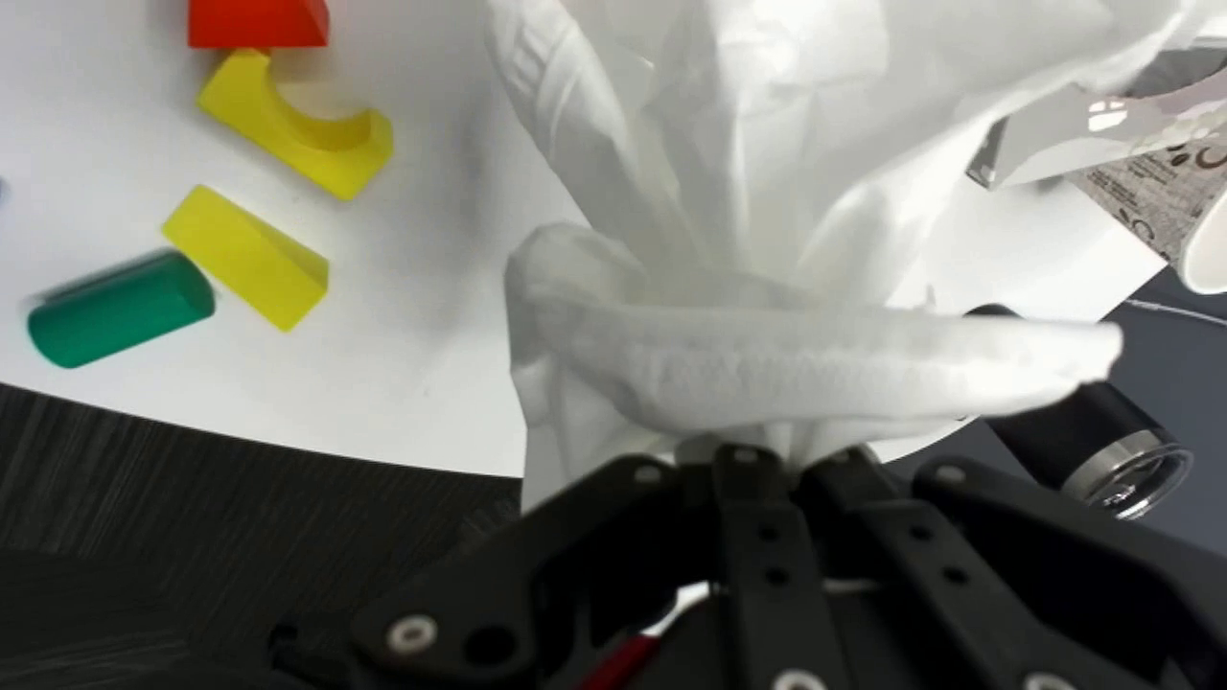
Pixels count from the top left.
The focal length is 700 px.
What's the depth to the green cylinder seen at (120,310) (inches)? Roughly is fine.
11 in
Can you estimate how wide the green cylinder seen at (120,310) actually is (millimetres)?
33 mm
